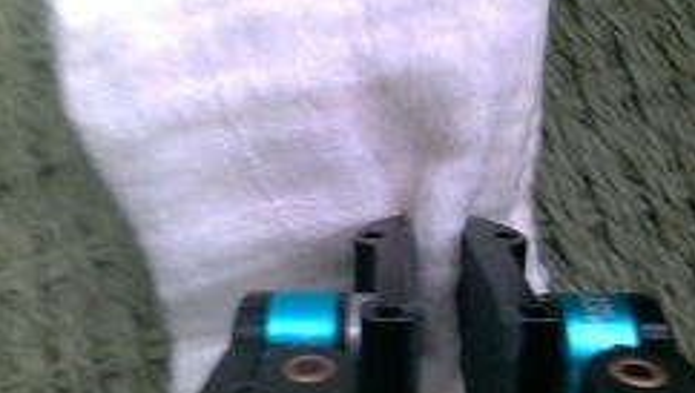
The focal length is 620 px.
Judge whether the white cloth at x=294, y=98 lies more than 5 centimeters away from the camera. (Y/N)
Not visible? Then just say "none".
Y.

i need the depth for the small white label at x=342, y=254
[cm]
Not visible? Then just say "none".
none

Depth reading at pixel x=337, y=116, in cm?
Approximately 10 centimeters.

